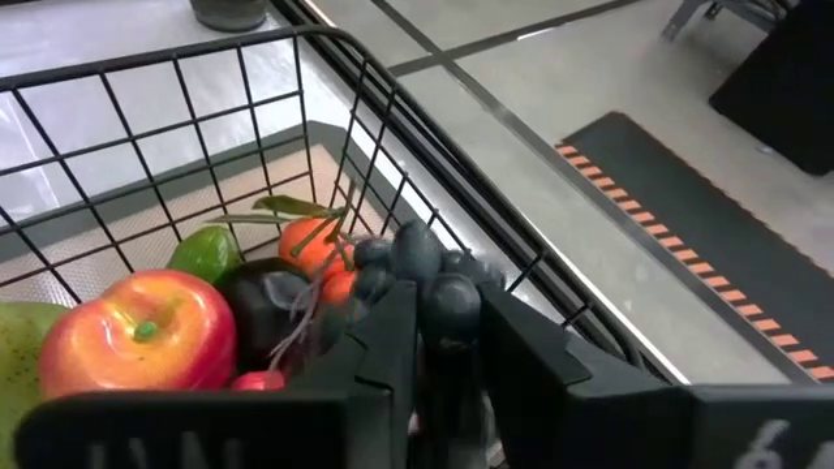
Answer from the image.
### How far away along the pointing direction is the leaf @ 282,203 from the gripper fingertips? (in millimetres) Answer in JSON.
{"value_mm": 143}

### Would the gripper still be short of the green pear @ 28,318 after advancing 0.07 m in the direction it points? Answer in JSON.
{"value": false}

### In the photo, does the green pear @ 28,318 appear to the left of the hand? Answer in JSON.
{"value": true}

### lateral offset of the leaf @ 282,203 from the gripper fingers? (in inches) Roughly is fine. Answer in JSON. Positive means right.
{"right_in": -4}

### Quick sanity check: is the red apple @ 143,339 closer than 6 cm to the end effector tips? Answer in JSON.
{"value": false}

